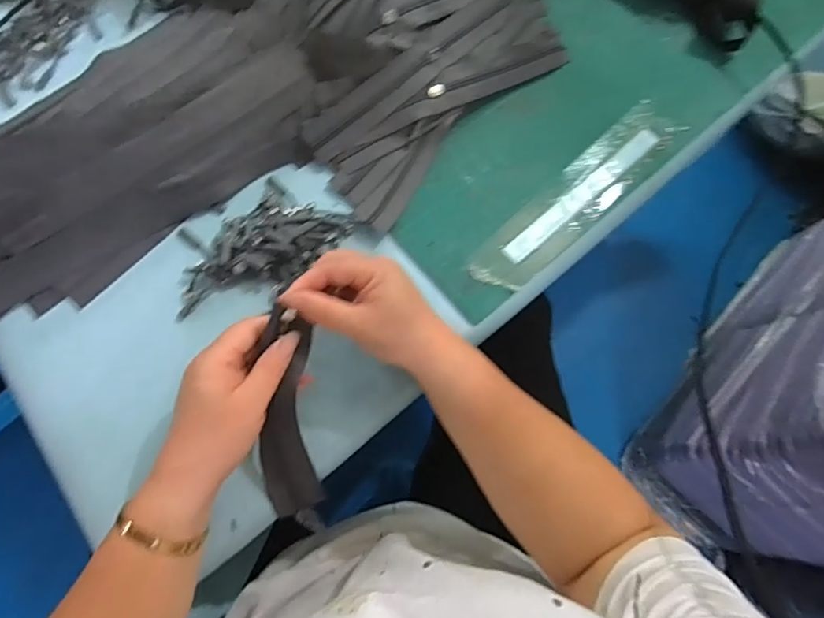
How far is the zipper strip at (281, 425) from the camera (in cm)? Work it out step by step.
Opposite edges: (277, 302), (293, 519)
Physical size ≈ 16.1 cm
Size in pixels = √((293 - 277)² + (519 - 302)²) = 218 px
Focal length ≈ 480 px
Depth = focal length · physical size / size in pixels = 480 · 16.1 / 218 = 35.4 cm
